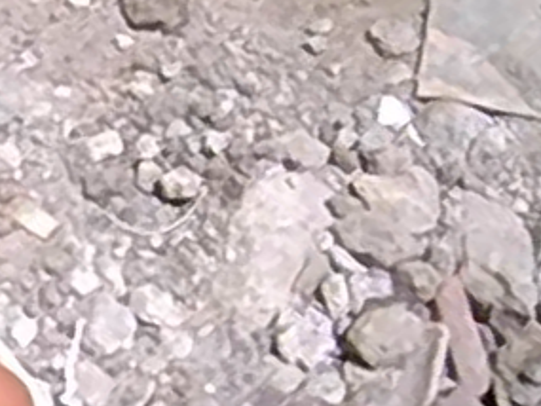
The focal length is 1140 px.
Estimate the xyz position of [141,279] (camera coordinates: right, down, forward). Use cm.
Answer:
(-4.7, 2.8, 42.1)

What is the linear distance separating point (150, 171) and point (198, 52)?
0.073 meters

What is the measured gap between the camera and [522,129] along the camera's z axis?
47.8 cm

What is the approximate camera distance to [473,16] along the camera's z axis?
0.517m

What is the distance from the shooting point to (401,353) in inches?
15.92

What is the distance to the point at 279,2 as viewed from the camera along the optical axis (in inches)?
21.16

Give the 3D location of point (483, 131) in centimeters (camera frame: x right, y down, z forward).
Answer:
(8.9, -3.0, 47.8)

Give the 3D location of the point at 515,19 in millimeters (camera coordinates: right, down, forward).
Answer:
(112, -84, 519)

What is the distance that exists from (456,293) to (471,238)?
0.026m

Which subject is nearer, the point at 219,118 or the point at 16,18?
the point at 219,118

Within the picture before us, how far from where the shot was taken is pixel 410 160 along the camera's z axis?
47.0 centimetres

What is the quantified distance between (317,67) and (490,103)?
0.253 feet

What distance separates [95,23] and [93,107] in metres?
0.058

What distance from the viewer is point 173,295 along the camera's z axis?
1.364 ft

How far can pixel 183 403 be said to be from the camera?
38.9 cm

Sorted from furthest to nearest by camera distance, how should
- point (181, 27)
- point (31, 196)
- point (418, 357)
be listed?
point (181, 27)
point (31, 196)
point (418, 357)

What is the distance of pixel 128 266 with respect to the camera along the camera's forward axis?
42.6cm

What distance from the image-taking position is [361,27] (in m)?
0.519

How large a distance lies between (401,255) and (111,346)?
0.370ft

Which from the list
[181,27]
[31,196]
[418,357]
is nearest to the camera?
[418,357]

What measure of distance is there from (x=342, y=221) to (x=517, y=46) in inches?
5.07

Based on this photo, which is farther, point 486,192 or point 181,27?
point 181,27

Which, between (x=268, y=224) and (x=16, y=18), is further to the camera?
(x=16, y=18)
